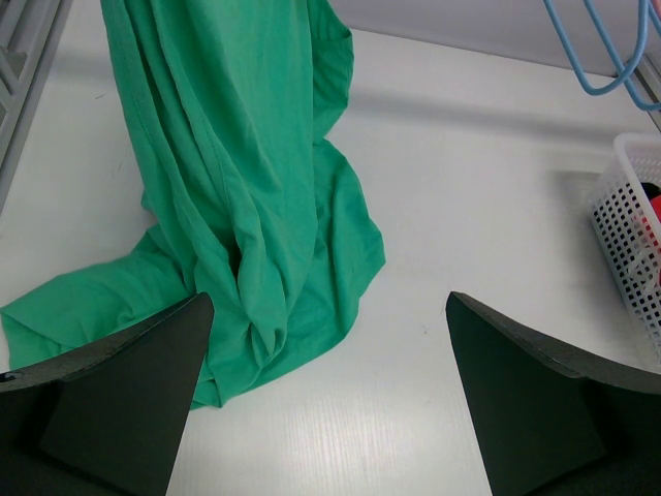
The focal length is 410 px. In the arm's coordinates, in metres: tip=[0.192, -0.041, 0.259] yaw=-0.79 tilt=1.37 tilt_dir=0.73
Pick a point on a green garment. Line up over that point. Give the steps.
Green garment: pixel (232, 87)
Spot straight below the gripper: (268, 398)
Offset right in the image ≈ -0.049 m
Offset up in the image ≈ 0.128 m
Image right, in the arm's axes = (cos(yaw), sin(yaw)) = (cos(-0.79), sin(-0.79)) = (0.704, -0.710)
Image up, in the arm's axes = (-sin(yaw), cos(yaw)) = (0.710, 0.704)
Move = offset right × image right + offset up × image up = -0.049 × (0.704, -0.710) + 0.128 × (0.710, 0.704) = (0.056, 0.125) m
Goal = tip + move = (0.192, -0.041) + (0.056, 0.125) = (0.248, 0.084) m
Distance to move = √(0.056² + 0.125²) = 0.137 m
Lined up before moving (within 0.02 m)? 0.137 ≥ 0.02, so no
